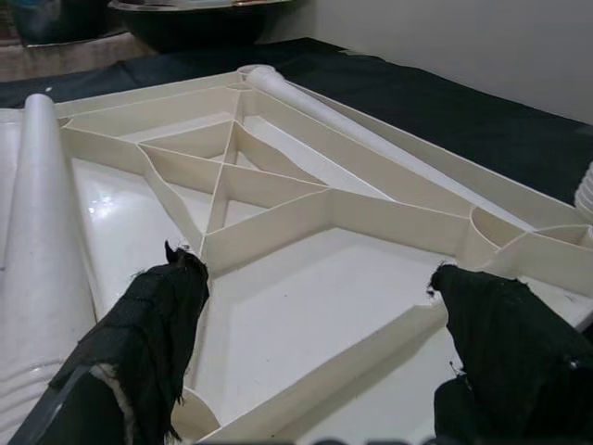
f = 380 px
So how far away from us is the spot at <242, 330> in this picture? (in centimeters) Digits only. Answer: 21.8
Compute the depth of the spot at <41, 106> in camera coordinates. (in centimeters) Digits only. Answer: 36.2
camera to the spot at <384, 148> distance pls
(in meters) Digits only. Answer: 0.343
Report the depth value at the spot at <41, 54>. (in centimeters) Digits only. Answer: 87.9
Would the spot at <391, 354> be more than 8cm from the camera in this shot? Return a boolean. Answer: true
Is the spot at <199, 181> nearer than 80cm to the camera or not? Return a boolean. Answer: true
